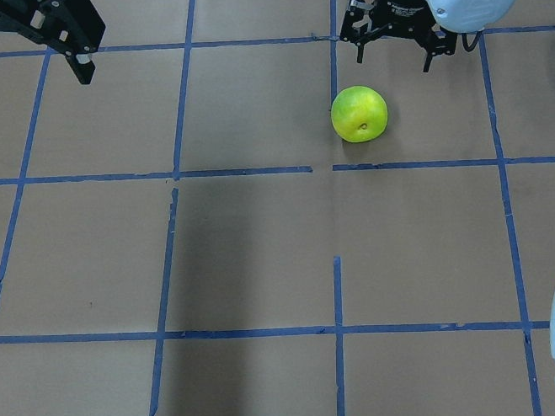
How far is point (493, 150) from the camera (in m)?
0.882
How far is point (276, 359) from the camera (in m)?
0.773
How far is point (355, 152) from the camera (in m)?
0.898
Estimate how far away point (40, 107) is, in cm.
95.6
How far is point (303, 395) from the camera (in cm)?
75.2
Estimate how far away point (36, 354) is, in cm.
79.6
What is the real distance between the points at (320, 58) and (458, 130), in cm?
25.3
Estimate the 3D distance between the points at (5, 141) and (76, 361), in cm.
38.3
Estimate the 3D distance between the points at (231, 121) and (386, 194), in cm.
27.0
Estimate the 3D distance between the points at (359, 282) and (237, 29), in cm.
48.0
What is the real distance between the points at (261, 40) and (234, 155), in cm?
21.7
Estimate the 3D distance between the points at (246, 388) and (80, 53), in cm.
47.8
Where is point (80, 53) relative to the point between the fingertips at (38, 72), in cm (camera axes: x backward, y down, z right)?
3.7, -0.9, 5.2
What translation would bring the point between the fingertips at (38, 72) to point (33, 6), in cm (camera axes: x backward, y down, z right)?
8.5, -3.4, 3.7
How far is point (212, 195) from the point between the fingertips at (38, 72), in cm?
38.4
